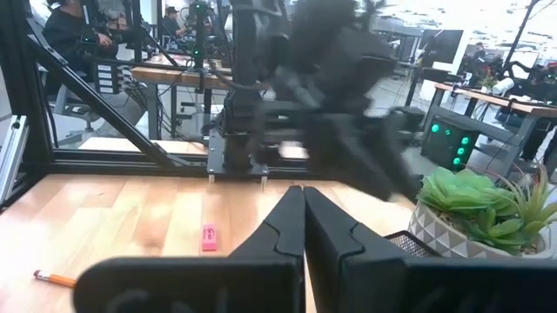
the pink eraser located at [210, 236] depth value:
16.4 inches
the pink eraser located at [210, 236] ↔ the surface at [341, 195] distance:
11.5 inches
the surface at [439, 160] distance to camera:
129.5 inches
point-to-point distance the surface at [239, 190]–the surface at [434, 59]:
168.9 inches
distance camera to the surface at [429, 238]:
12.4 inches
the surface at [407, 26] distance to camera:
163.2 inches
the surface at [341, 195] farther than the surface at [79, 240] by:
8.4 inches
